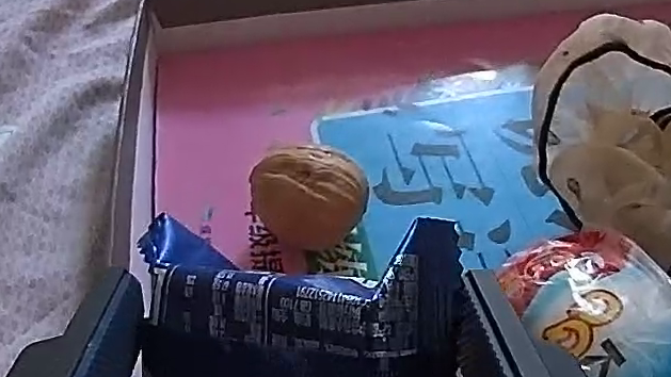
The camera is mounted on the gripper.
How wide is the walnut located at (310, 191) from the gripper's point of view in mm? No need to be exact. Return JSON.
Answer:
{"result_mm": 33}
